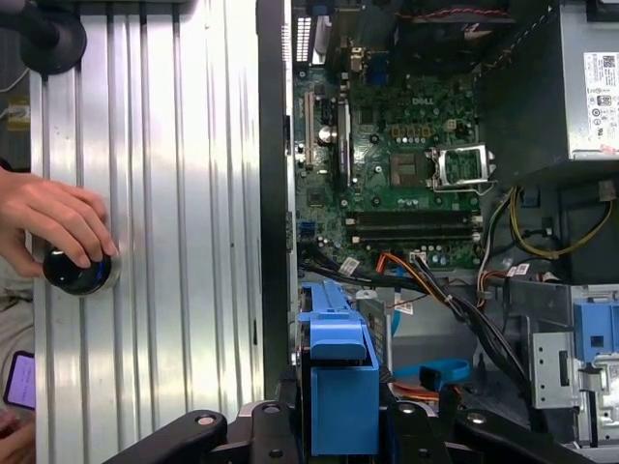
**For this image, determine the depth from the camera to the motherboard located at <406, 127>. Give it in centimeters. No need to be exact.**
46 centimeters

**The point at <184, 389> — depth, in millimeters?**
451 millimeters

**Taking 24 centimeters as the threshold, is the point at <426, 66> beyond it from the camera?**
yep

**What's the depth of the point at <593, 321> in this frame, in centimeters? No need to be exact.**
30 centimeters

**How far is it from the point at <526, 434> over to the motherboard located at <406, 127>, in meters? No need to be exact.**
0.41 meters

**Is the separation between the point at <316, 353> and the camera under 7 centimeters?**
nope

